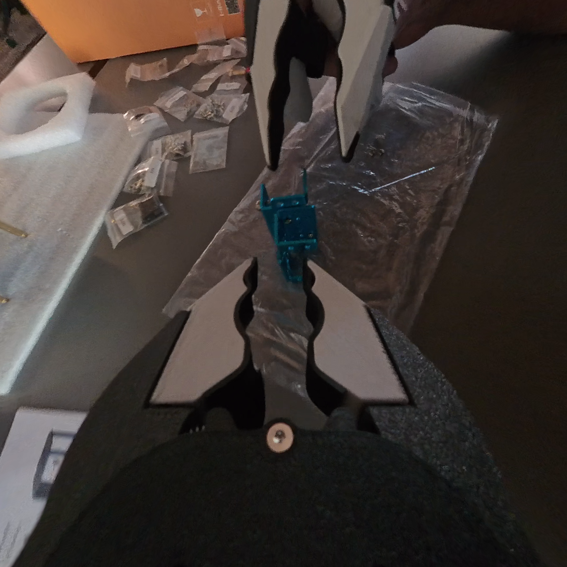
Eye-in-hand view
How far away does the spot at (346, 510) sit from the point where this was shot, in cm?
Around 4.2 cm.

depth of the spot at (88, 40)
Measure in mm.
Close to 330 mm.

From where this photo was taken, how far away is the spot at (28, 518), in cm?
The depth is 15.7 cm.

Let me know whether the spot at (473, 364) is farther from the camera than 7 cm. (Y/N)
Y

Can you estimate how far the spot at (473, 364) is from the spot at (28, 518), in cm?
Around 31.0 cm, point to point.

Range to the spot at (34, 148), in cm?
28.1 cm.

